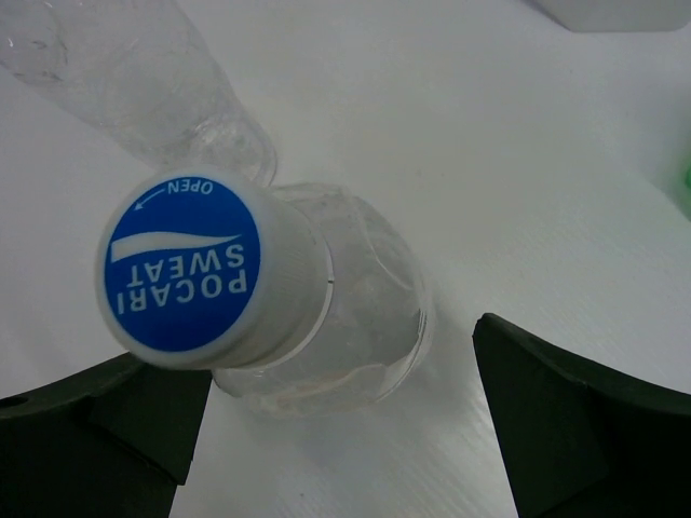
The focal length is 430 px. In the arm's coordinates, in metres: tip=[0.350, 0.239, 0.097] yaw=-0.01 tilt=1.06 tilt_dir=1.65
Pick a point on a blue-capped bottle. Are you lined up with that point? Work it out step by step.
Blue-capped bottle: pixel (286, 290)
Where the gripper would land, going straight down: (345, 326)
Error right in the image ≈ 0.007 m, after correcting for the viewing angle (in raw pixels, the point is left of the landing spot)
Error up in the image ≈ -0.001 m
Image right, in the arm's axes = (cos(yaw), sin(yaw)) = (cos(-0.01), sin(-0.01)) = (1.000, -0.010)
Image up, in the arm's axes = (-sin(yaw), cos(yaw)) = (0.010, 1.000)
Move = error right · image right + error up · image up = 0.007 · (1.000, -0.010) + (-0.001) · (0.010, 1.000) = (0.007, -0.001) m
New position = tip + move = (0.350, 0.239) + (0.007, -0.001) = (0.357, 0.238) m
Distance to move = √(0.007² + (-0.001)²) = 0.007 m
Lined up (within 0.02 m)? 0.007 < 0.02, so yes
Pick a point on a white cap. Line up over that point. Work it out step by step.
White cap: pixel (214, 274)
Where the gripper would land, going straight down: (345, 326)
Error right in the image ≈ -0.002 m
Error up in the image ≈ 0.001 m
Image right, in the arm's axes = (cos(yaw), sin(yaw)) = (cos(-0.01), sin(-0.01)) = (1.000, -0.010)
Image up, in the arm's axes = (-sin(yaw), cos(yaw)) = (0.010, 1.000)
Move = error right · image right + error up · image up = -0.002 · (1.000, -0.010) + 0.001 · (0.010, 1.000) = (-0.002, 0.001) m
New position = tip + move = (0.350, 0.239) + (-0.002, 0.001) = (0.348, 0.240) m
Distance to move = √((-0.002)² + 0.001²) = 0.002 m
Lined up before the move (within 0.02 m)? 0.002 < 0.02, so yes
